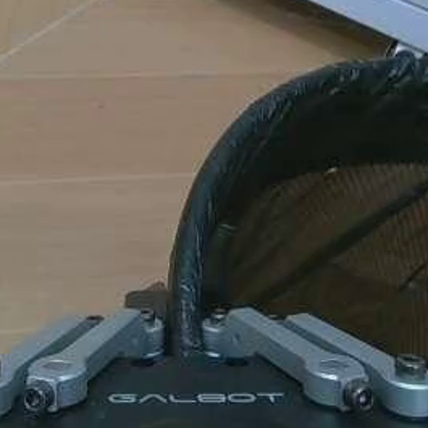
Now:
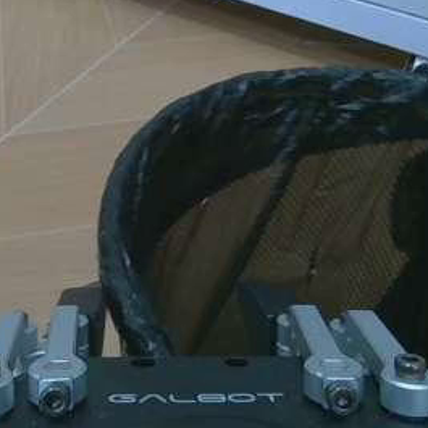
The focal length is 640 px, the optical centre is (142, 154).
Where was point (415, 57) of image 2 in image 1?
[397, 42]
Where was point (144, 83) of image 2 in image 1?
[119, 39]
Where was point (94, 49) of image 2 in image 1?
out of view
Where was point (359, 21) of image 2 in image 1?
out of view
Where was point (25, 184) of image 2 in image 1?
out of view
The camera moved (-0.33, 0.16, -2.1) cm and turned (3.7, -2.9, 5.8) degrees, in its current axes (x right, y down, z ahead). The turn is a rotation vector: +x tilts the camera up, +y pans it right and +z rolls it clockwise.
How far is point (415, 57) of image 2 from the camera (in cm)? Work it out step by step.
Same point in image 1: (397, 42)
Lens distortion: small
With the camera's turn undone = (397, 42) rotated by (-3.7, 2.9, -5.8) degrees = (422, 55)
Shift in x = 422 − 415 = 7 px, too small to triangulate
Depth by eye ≈ 68.8 cm
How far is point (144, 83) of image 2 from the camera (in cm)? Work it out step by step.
Same point in image 1: (119, 39)
Lens distortion: small
With the camera's turn undone = (119, 39) rotated by (-3.7, 2.9, -5.8) degrees = (142, 83)
Shift in x = 142 − 144 = -2 px, too small to triangulate
Depth by eye ≈ 74.4 cm
